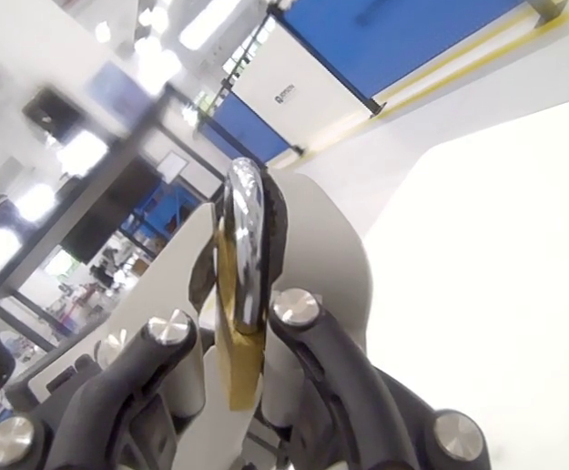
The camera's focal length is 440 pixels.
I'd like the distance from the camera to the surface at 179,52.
6145 mm
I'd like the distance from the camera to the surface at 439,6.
2493 mm
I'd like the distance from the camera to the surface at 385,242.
627 mm
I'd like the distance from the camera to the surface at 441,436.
77 mm
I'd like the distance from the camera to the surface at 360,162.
3027 mm
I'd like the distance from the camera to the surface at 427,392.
392 mm
